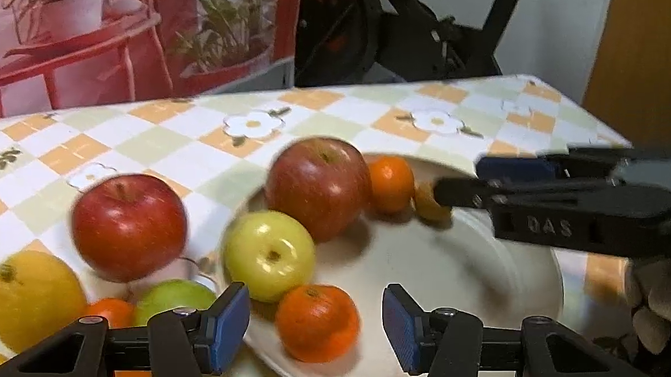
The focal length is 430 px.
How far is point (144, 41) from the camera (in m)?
0.874
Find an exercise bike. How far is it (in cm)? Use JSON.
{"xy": [346, 31], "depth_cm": 129.5}
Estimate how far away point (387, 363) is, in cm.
19.8
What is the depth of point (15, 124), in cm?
39.4
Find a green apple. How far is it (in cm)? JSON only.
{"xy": [270, 253], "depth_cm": 20.5}
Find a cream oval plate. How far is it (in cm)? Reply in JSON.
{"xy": [457, 265], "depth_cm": 25.1}
